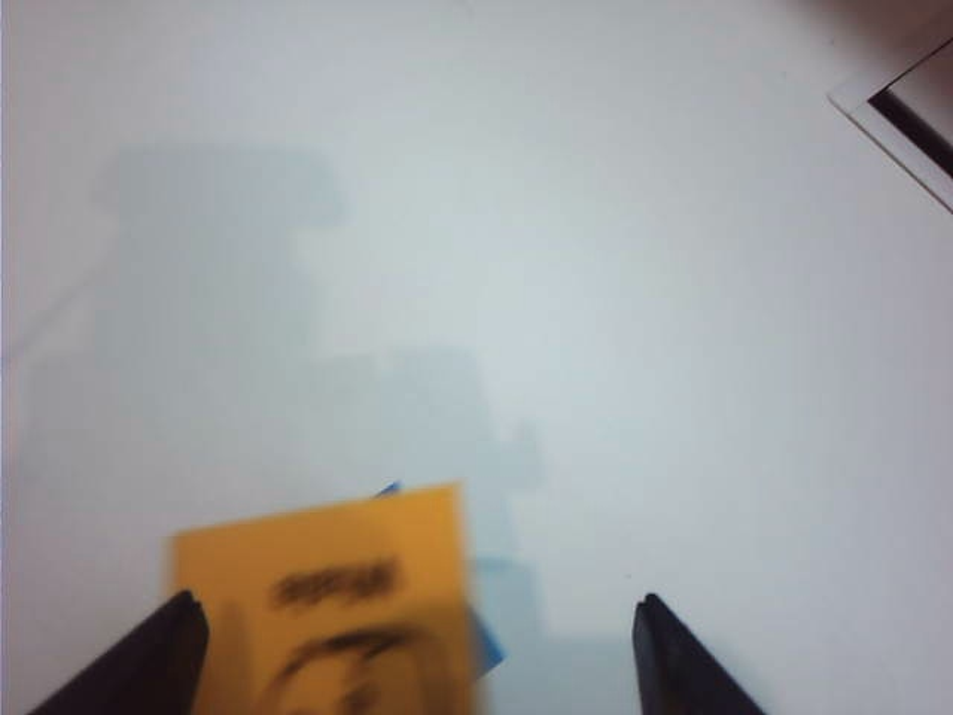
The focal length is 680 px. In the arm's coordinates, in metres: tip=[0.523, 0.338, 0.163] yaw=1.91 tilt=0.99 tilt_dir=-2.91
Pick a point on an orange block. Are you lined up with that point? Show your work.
Orange block: pixel (335, 604)
Where the gripper would land if lowered straight down: (412, 626)
Offset right in the image ~ -0.013 m
Offset up in the image ~ 0.002 m
Image right, in the arm's axes = (cos(yaw), sin(yaw)) = (cos(1.91), sin(1.91)) = (-0.333, 0.943)
Image up, in the arm's axes = (-sin(yaw), cos(yaw)) = (-0.943, -0.333)
Move = offset right * image right + offset up * image up = -0.013 * (-0.333, 0.943) + 0.002 * (-0.943, -0.333) = (0.002, -0.013) m
New position = tip + move = (0.523, 0.338) + (0.002, -0.013) = (0.525, 0.325) m
Distance to move = sqrt(0.002**2 + (-0.013)**2) = 0.013 m
Lined up (within 0.02 m)? 0.013 < 0.02, so yes
